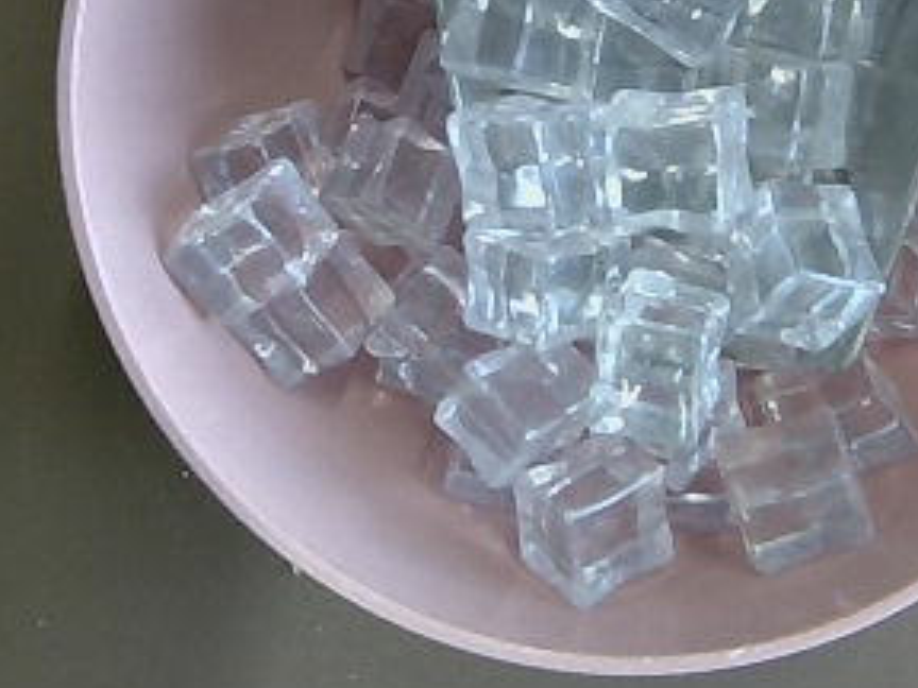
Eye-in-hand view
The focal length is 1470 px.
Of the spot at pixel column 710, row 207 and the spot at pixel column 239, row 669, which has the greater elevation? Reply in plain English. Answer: The spot at pixel column 710, row 207 is higher.
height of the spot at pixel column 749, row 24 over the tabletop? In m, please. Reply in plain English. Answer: It's 0.087m up.
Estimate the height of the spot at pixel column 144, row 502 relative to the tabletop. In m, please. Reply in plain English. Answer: It's 0.000m up.
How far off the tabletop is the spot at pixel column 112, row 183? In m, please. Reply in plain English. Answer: It's 0.085m up.
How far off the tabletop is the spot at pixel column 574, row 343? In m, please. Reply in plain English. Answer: Its height is 0.078m.
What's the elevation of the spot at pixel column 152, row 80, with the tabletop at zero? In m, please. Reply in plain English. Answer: Its height is 0.069m.
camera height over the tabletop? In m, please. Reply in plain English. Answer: It's 0.354m up.
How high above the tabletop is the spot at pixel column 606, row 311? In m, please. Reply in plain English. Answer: Its height is 0.084m.
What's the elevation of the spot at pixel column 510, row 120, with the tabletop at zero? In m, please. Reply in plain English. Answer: It's 0.086m up.
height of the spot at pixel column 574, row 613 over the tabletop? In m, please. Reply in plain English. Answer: Its height is 0.082m.
